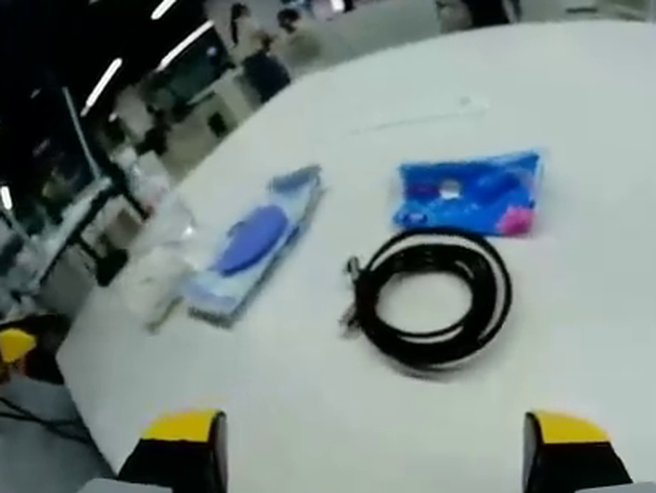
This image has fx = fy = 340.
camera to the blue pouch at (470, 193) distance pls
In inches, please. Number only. 11.0
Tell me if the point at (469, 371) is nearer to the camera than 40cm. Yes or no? Yes
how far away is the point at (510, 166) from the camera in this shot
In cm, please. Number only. 25.3
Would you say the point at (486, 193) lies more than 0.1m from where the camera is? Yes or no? Yes
